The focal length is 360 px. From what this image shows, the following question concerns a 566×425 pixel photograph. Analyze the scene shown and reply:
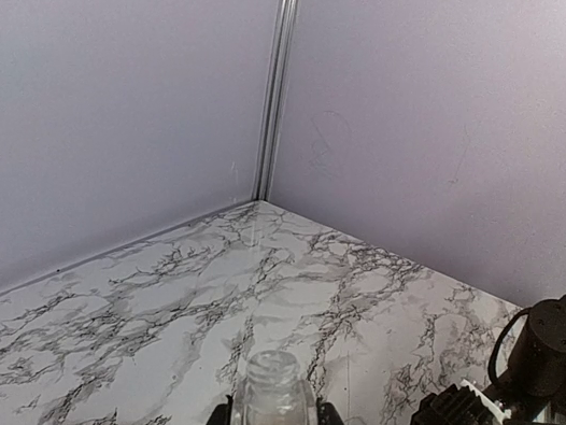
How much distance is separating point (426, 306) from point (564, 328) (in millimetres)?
365

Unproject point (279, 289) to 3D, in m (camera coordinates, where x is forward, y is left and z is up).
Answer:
(0.557, 0.006, -0.121)

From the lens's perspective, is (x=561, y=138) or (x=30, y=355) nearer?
(x=30, y=355)

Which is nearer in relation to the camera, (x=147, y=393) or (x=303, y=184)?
(x=147, y=393)

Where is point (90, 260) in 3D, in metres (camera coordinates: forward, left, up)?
(0.542, 0.319, -0.078)

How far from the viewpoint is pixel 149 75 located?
0.563 meters

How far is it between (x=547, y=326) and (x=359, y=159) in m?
0.606

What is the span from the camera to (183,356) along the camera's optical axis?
396mm

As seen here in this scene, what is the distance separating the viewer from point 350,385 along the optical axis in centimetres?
39.1

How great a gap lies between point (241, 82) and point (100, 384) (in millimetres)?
649

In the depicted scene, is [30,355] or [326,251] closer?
[30,355]

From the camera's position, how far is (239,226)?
2.441ft

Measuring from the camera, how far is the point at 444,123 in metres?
0.663

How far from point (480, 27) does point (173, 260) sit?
71.4 cm

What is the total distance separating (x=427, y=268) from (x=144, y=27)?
688 millimetres

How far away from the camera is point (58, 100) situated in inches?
17.49

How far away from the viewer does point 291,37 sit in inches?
31.31

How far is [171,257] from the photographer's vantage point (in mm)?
597

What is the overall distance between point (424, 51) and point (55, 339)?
79.3 centimetres

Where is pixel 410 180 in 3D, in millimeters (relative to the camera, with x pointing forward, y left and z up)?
(733, -269, 69)

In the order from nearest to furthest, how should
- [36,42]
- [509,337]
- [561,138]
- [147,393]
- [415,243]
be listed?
[147,393]
[36,42]
[509,337]
[561,138]
[415,243]

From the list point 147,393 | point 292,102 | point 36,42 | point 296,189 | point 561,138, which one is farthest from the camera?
point 296,189

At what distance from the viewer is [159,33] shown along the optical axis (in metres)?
0.548
